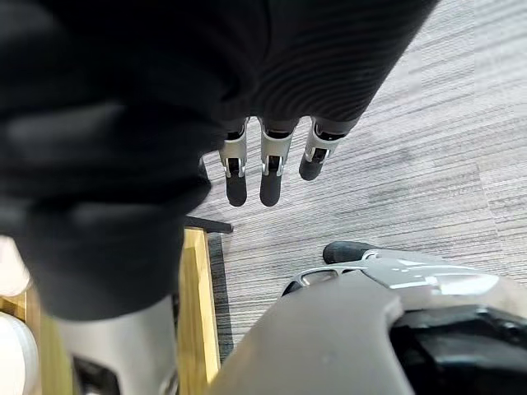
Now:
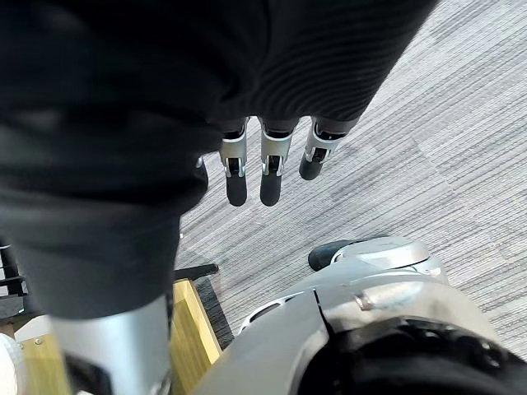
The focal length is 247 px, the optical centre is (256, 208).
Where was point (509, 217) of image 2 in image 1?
out of view
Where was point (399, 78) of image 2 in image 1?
[486, 98]
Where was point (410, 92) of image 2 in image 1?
[492, 116]
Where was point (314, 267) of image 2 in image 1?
[327, 259]
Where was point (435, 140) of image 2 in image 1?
[499, 174]
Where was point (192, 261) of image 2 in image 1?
[210, 214]
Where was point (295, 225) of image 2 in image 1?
[321, 214]
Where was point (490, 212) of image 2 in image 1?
[525, 264]
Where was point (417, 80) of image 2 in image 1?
[504, 106]
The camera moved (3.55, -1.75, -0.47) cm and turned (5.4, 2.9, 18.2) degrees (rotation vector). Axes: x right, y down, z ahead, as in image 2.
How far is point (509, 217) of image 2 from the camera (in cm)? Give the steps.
Same point in image 1: out of view, so can't triangulate
Depth ≈ 41.4 cm
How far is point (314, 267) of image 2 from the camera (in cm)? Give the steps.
Same point in image 1: (327, 259)
Lens distortion: small
Corrected for the turn = (327, 259) rotated by (-5.4, -2.9, -18.2) degrees = (331, 259)
Parallax in x = 331 − 314 = 17 px
Pixels from centre = 331 − 256 = 75 px
Depth = (focal length × move right − pixels from centre × move ahead) ÷ parallax = (247 × 3.55 − 75 × (-0.47)) ÷ 17 = (876.85 − (-35.25)) ÷ 17 = 912.1 ÷ 17 = 53.7 cm
